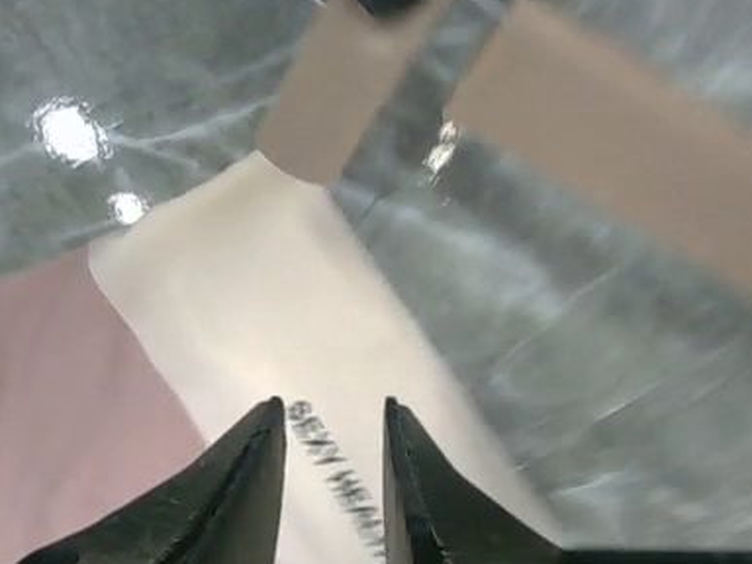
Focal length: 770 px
(1) Camera's view: is rightward or leftward the way to push the bar @ [696, 194] so it ends up touching the waistband @ [306, 333]?
Solution: leftward
(2) Nudging the bar @ [696, 194] so it sits further from the image's vertical centre line means moving it which way, left or right?
Solution: right
(3) Which of the bar @ [696, 194] or the waistband @ [306, 333] would a wiper moving downward from the image's top border reach sooner?
Solution: the bar
(4) If the gripper always grabs whichever remaining object is closest to the camera, would it grab the bar @ [696, 194] later than the waistband @ [306, 333]?
Solution: no
(5) In a y-up frame laid over the photo, is the y component of the offset vector from the bar @ [696, 194] toward the waistband @ [306, 333] positive or negative?
Solution: negative
